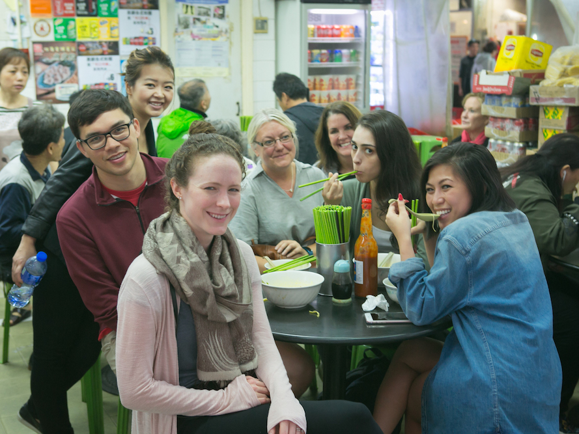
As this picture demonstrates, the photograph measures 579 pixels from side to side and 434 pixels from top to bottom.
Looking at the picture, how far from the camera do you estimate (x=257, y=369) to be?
1740 millimetres

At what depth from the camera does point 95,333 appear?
94.0 inches

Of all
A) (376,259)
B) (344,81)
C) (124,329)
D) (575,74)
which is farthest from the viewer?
(344,81)

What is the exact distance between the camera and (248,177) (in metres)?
2.90

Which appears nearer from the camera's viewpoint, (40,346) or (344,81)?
(40,346)

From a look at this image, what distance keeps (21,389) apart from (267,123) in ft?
6.77

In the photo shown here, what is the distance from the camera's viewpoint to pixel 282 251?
8.52 feet

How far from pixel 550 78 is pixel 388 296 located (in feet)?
8.57

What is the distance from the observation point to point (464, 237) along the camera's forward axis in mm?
1771

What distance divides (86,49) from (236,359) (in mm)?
4686

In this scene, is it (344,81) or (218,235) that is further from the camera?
(344,81)

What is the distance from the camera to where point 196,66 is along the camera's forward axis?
6049 millimetres

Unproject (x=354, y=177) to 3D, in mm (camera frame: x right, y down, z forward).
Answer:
(411, -251, 3531)

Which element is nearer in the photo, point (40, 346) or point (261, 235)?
point (40, 346)

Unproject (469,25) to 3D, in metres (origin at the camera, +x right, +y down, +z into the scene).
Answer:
(3.30, -3.52, 10.29)

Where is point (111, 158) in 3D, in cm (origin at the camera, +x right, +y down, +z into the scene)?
(-64, -21, 199)

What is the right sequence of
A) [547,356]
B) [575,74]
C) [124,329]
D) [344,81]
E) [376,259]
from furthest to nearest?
[344,81] → [575,74] → [376,259] → [547,356] → [124,329]

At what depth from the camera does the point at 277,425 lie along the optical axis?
1.55 metres

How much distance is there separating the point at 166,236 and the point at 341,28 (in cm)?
575

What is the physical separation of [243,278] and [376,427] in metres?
0.59

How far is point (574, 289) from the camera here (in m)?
3.02

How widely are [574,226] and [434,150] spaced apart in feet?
9.92

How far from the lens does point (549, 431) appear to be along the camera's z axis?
176 centimetres
